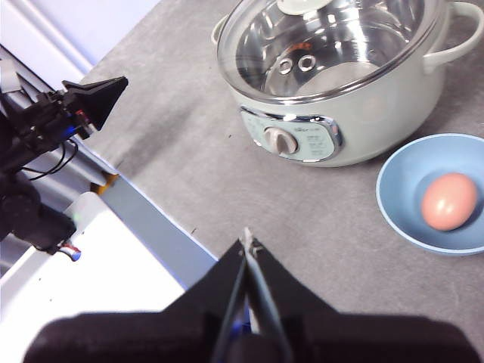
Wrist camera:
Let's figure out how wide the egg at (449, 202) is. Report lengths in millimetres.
around 58 mm
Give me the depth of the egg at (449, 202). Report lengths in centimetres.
around 31.8 cm
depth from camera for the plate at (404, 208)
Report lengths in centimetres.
around 35.3 cm
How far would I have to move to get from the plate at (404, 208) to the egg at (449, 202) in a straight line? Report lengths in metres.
around 0.044 m
